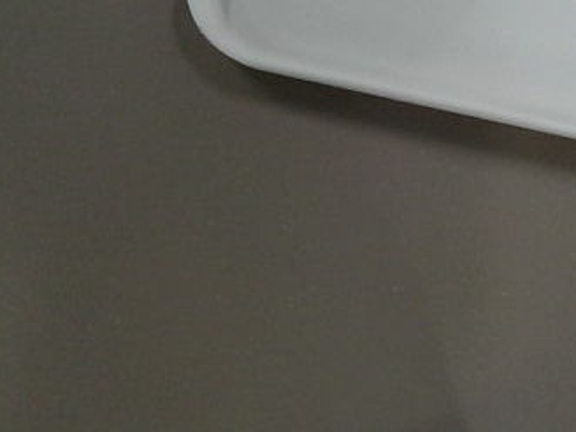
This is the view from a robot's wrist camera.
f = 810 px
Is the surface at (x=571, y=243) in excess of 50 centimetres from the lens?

nope

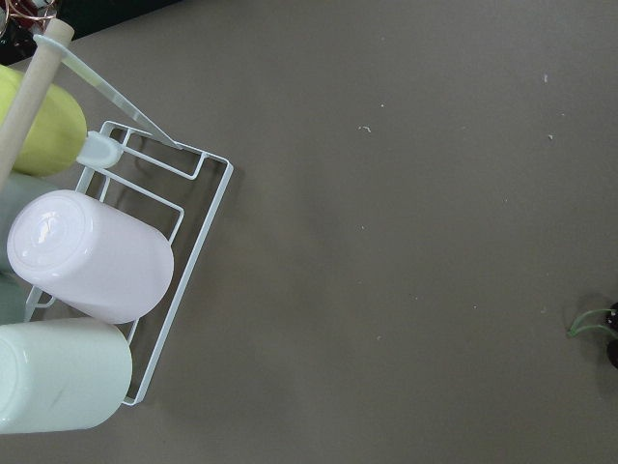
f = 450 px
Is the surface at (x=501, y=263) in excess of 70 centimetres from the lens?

nope

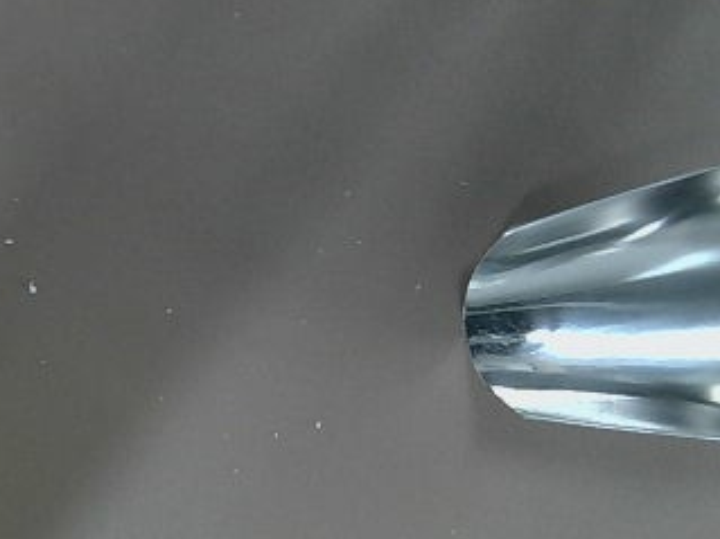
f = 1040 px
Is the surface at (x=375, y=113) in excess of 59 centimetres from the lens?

nope

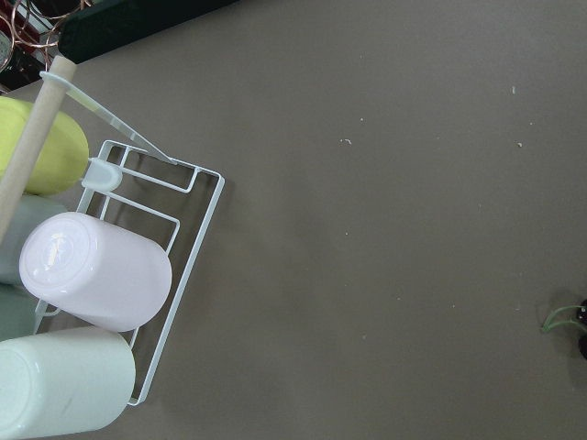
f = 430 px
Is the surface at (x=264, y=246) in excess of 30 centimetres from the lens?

yep

